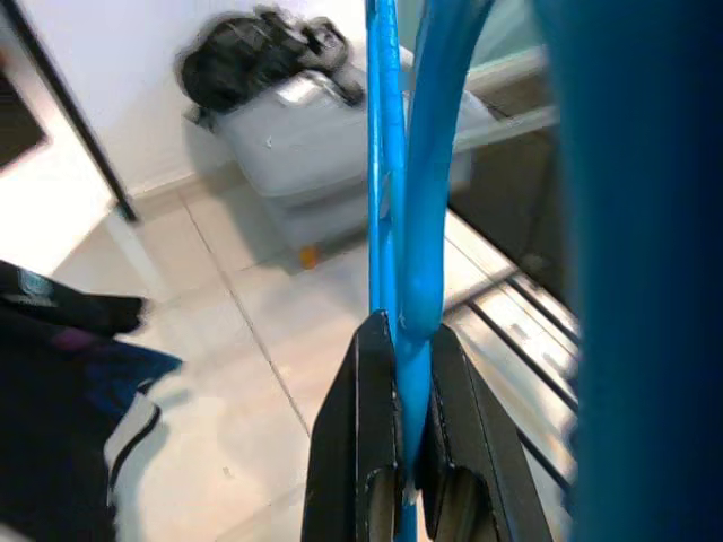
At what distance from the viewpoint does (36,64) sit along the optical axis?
911 mm

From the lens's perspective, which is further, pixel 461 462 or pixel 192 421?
pixel 192 421

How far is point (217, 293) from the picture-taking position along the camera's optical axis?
104.5 centimetres

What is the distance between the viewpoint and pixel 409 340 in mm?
74

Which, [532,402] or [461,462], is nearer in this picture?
[461,462]

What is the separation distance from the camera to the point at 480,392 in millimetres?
75

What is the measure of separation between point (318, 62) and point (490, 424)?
1.20 metres

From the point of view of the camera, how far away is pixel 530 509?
0.206 ft

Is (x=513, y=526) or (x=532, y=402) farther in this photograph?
(x=532, y=402)

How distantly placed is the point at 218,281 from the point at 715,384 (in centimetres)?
108.2

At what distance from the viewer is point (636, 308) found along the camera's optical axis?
53mm

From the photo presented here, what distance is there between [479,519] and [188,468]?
87.0 cm

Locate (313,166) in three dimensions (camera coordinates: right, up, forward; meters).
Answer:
(-0.092, 0.191, 0.891)

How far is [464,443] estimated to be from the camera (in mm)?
67

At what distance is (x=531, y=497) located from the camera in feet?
0.21

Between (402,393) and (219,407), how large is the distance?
88.5cm

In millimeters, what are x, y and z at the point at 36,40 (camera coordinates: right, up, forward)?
(-637, 440, 894)

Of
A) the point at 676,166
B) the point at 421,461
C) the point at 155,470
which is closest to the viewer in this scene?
the point at 676,166

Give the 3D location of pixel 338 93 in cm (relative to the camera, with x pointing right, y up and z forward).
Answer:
(-5.1, 39.6, 105.3)

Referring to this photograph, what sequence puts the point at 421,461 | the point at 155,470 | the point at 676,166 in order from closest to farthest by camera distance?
the point at 676,166, the point at 421,461, the point at 155,470

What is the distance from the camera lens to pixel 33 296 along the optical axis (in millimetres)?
599

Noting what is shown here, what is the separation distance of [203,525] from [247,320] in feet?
1.30
